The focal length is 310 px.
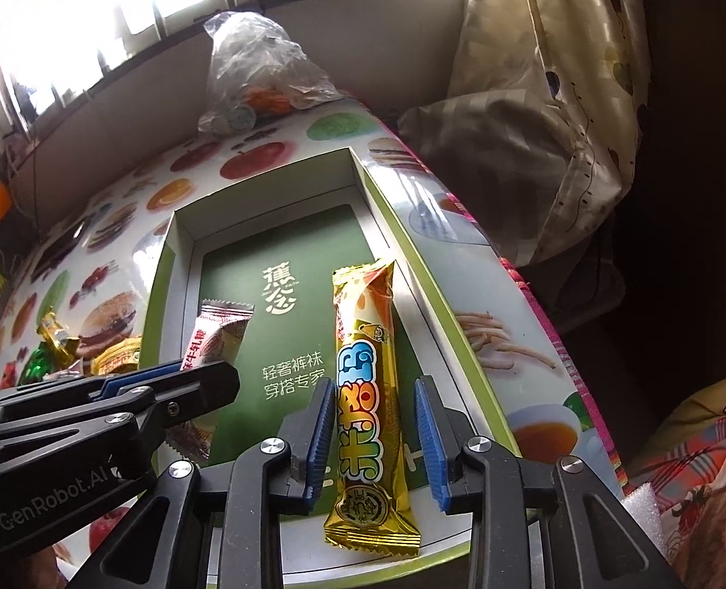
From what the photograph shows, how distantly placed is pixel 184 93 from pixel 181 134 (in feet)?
0.27

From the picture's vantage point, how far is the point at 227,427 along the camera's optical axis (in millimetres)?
134

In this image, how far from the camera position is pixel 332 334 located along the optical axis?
0.16 metres

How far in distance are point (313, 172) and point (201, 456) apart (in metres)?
0.20

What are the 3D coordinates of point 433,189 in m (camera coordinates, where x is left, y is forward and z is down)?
(-0.054, 0.226, -0.081)

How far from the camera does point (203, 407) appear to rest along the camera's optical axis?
98 mm

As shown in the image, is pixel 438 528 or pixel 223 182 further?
pixel 223 182

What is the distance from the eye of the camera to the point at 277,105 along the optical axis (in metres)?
0.39

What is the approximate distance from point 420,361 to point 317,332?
0.05 meters

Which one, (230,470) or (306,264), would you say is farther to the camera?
(306,264)

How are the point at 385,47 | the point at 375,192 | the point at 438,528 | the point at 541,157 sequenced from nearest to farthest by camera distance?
the point at 438,528, the point at 375,192, the point at 541,157, the point at 385,47

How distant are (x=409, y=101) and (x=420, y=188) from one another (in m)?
0.45

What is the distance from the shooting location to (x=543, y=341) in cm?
13.8

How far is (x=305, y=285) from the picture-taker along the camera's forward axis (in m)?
0.18

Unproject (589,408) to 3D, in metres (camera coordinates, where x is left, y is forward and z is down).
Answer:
(-0.109, 0.113, 0.054)

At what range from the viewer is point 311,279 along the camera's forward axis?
18.3 centimetres

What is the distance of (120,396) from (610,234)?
27.07 inches

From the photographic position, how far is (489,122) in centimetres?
41.5

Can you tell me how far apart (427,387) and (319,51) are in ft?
1.95

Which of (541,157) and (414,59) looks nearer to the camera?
(541,157)

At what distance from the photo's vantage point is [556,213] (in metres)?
0.39

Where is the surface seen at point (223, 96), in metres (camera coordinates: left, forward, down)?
(0.209, 0.362, -0.296)

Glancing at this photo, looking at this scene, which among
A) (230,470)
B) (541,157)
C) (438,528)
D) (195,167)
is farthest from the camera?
(541,157)
